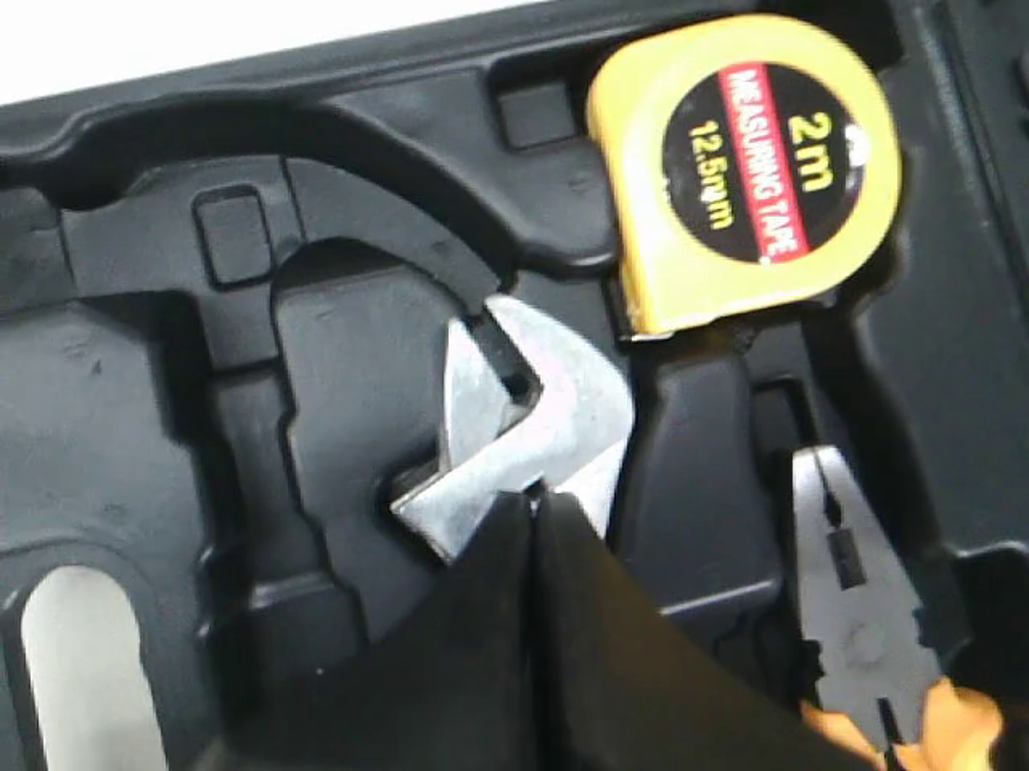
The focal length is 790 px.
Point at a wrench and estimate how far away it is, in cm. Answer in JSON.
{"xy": [531, 436], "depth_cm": 13.5}
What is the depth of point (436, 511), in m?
0.134
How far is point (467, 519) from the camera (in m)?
0.134
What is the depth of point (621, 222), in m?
0.144
